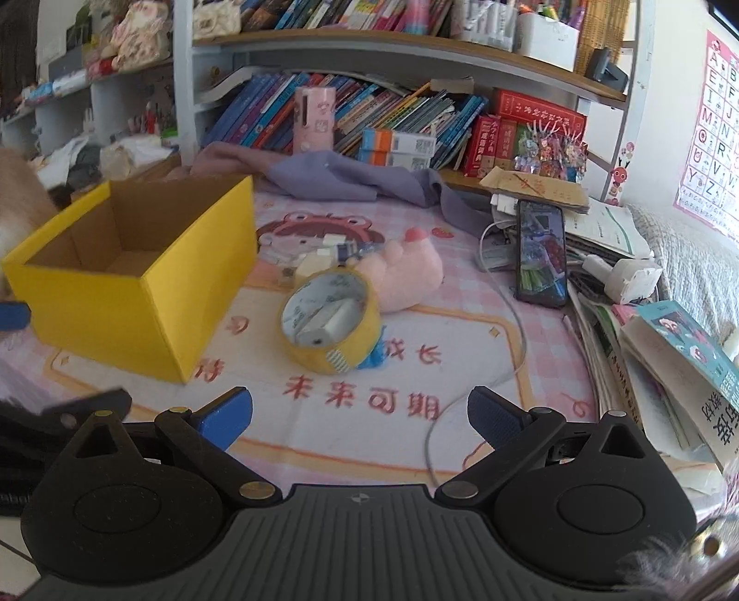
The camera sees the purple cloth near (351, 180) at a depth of 60.5 cm.
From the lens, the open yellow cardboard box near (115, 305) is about 22.0 cm away.
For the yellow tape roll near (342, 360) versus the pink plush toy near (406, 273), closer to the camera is the yellow tape roll.
